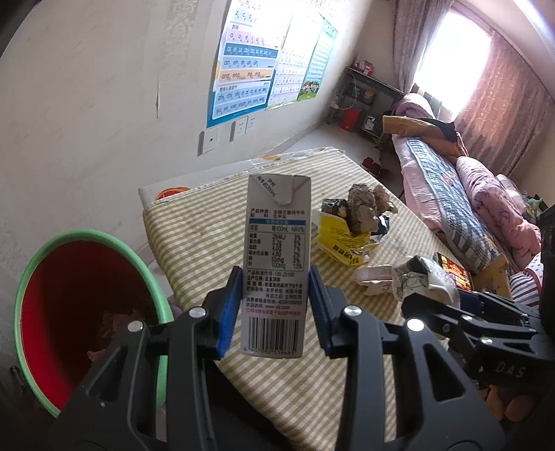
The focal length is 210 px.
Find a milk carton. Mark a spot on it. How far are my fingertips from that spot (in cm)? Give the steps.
Where the fingertips would meet: pixel (275, 273), depth ≈ 13.1 cm
Milk carton: pixel (278, 257), depth ≈ 11.3 cm
Forward = object depth - fingertip depth = 11.3 - 13.1 = -1.8 cm
Right of the fingertips ≈ 0.1 cm
Down from the fingertips ≈ -1.4 cm
Straight-line distance = √(forward² + right² + down²) = √((-1.8)² + 0.1² + (-1.4)²) = 2.3 cm
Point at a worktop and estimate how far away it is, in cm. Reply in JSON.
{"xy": [305, 364], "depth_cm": 19.4}
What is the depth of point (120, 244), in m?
0.201
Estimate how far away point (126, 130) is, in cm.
35.9
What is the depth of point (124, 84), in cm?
28.3
